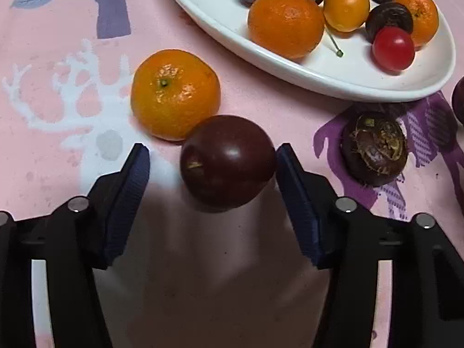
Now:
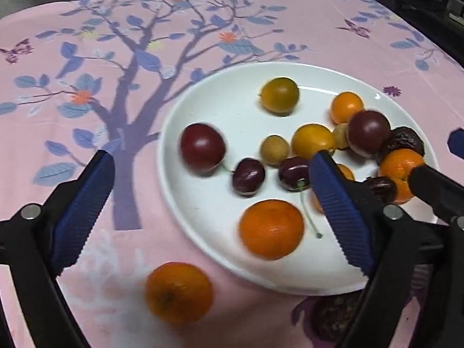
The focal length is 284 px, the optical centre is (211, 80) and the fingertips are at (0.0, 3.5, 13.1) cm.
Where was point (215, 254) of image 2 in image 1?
[226, 26]
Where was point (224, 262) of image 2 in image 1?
[236, 39]
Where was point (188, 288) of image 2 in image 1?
[188, 73]
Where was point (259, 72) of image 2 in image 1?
out of view
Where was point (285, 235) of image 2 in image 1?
[304, 23]
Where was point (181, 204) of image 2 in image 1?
out of view
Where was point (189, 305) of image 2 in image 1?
[191, 91]
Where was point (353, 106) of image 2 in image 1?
out of view
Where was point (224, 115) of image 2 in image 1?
out of view
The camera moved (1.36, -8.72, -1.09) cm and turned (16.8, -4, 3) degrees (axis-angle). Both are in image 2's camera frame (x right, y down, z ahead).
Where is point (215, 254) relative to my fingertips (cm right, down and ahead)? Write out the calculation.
Match in image 1: (226, 26)
Lens distortion: too large to triangulate
Depth by eye ≈ 14.4 cm
Right of the camera ≈ 0.3 cm
Down from the camera ≈ 10.2 cm
Offset = (right, down, depth) - fingertips = (0.3, 10.2, 14.4) - (0.0, 3.5, 13.1) = (0.3, 6.7, 1.3) cm
If I closed now, would that point be between the fingertips? no
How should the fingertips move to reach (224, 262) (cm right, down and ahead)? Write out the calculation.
Match in image 1: (236, 39)
Lens distortion: too large to triangulate
Depth by eye ≈ 13.9 cm
Right of the camera ≈ 0.8 cm
Down from the camera ≈ 10.5 cm
Offset = (right, down, depth) - fingertips = (0.8, 10.5, 13.9) - (0.0, 3.5, 13.1) = (0.8, 7.0, 0.8) cm
If I closed now, would that point be between the fingertips? no
